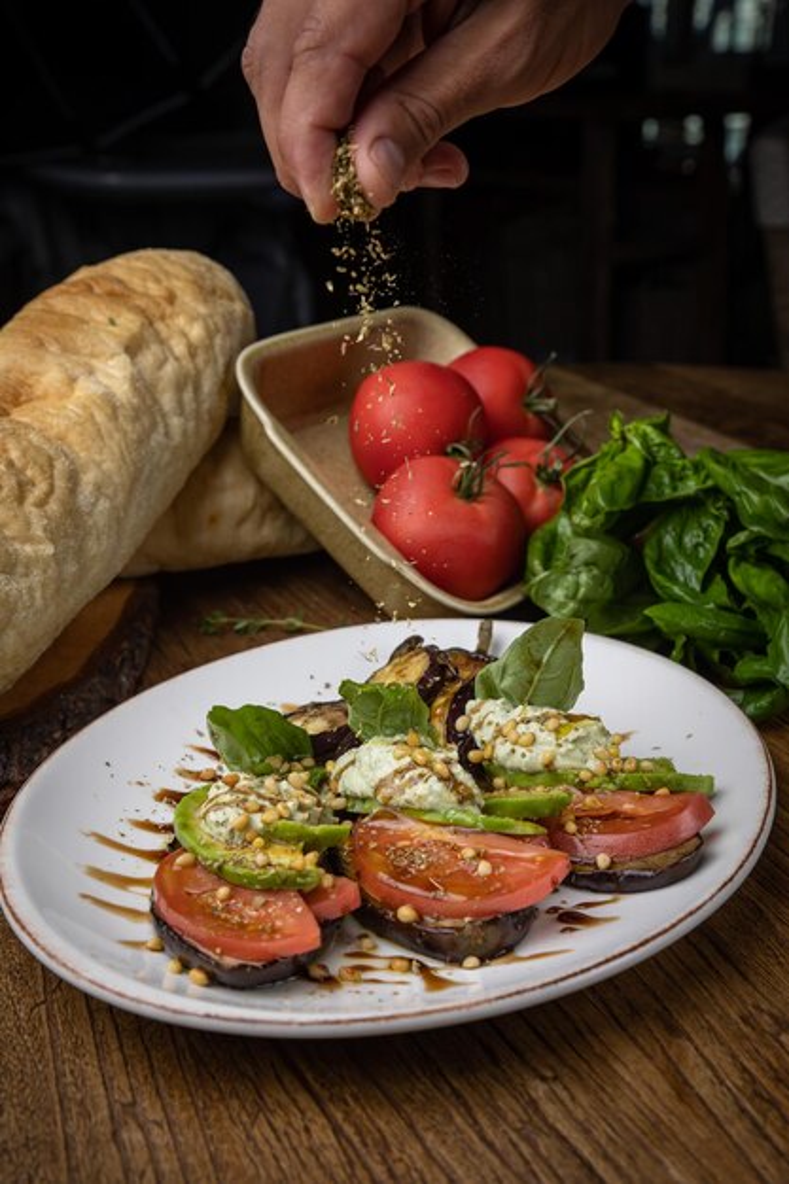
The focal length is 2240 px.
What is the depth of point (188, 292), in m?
1.159
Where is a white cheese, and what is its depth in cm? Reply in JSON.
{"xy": [405, 776], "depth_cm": 78.6}
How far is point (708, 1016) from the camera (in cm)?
75.2
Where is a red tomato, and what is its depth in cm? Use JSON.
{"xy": [451, 867], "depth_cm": 74.9}
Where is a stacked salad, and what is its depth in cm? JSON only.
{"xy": [417, 812], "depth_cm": 77.5}
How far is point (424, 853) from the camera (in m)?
0.756
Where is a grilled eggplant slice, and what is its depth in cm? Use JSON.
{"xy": [235, 967], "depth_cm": 71.5}
